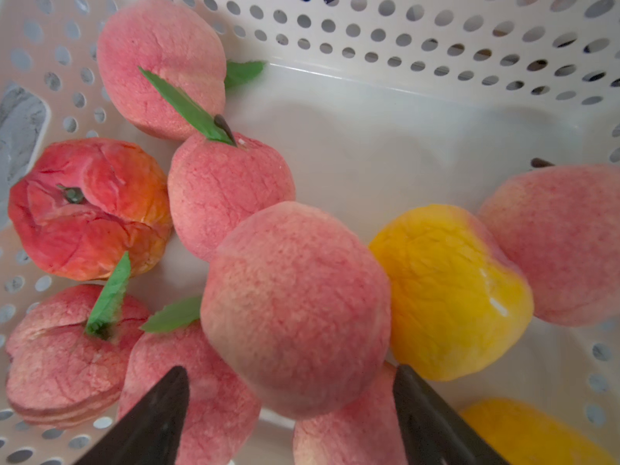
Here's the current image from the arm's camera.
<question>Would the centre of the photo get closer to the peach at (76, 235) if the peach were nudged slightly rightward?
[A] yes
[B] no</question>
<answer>[A]</answer>
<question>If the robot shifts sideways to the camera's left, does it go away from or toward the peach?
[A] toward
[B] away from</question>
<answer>[A]</answer>
